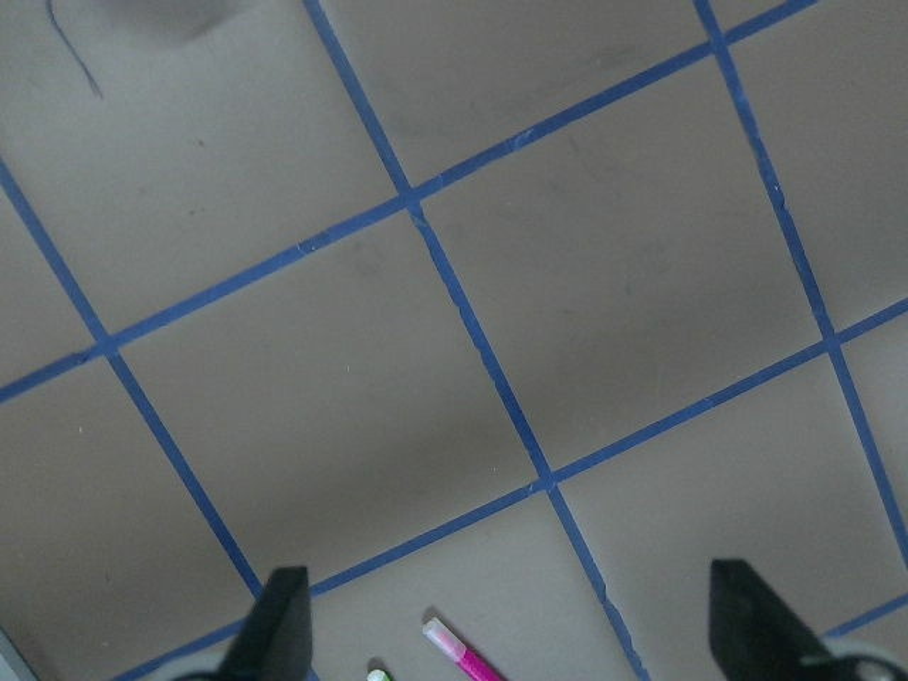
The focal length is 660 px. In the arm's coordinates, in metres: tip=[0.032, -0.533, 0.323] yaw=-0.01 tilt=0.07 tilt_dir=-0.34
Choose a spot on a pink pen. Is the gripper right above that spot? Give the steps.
Pink pen: pixel (436, 632)
Spot straight below the gripper: (443, 359)
Gap right in the picture ~ -0.010 m
Gap up in the picture ~ -0.221 m
Picture right, in the arm's axes = (cos(yaw), sin(yaw)) = (cos(-0.01), sin(-0.01)) = (1.000, -0.010)
Picture up, in the arm's axes = (-sin(yaw), cos(yaw)) = (0.010, 1.000)
Move = gap right * picture right + gap up * picture up = -0.010 * (1.000, -0.010) + (-0.221) * (0.010, 1.000) = (-0.012, -0.221) m
New position = tip + move = (0.032, -0.533) + (-0.012, -0.221) = (0.020, -0.754) m
Length of the move = sqrt((-0.012)**2 + (-0.221)**2) = 0.221 m
Lined up (within 0.02 m)? 0.221 >= 0.02, so no
